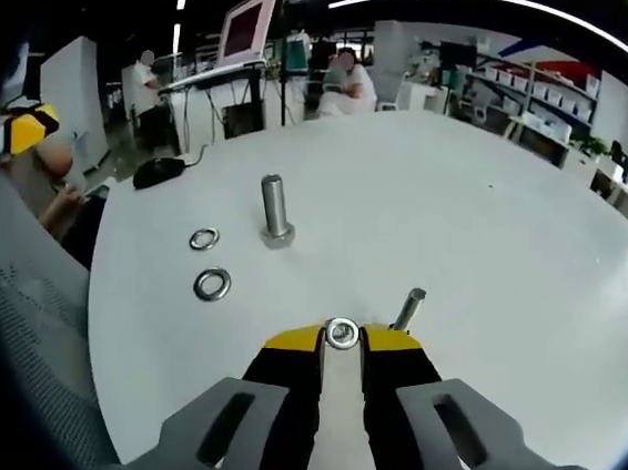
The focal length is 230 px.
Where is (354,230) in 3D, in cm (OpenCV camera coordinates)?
(4.3, -0.5, 24.5)

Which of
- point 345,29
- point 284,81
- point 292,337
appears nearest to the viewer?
point 292,337

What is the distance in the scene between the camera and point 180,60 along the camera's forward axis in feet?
10.256

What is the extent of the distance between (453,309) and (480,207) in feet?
0.636

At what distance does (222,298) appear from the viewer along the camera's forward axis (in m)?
0.182

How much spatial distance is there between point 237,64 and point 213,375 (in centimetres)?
60.6

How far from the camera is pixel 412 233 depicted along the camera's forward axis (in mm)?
238

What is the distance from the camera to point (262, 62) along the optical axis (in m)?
0.446

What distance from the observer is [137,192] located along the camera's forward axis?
0.333 metres

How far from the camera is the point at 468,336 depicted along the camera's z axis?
0.143 metres

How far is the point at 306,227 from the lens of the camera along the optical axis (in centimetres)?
24.9

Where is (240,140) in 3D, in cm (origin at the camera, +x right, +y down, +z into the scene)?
(-17.4, -21.5, 49.2)

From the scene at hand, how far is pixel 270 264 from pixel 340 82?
2313 millimetres

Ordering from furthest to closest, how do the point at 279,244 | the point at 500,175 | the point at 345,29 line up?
the point at 345,29 → the point at 500,175 → the point at 279,244

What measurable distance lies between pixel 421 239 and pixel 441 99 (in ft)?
12.451

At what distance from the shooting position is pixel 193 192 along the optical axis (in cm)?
31.7

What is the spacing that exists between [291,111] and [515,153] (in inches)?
71.35

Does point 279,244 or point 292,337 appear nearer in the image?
point 292,337

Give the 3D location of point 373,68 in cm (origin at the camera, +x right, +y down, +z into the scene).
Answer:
(126.7, -375.2, 418.0)

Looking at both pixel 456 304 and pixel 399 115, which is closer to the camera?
pixel 456 304

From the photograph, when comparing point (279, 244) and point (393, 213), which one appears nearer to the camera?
point (279, 244)

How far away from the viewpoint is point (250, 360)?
143 millimetres

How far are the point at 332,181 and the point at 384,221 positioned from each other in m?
0.107
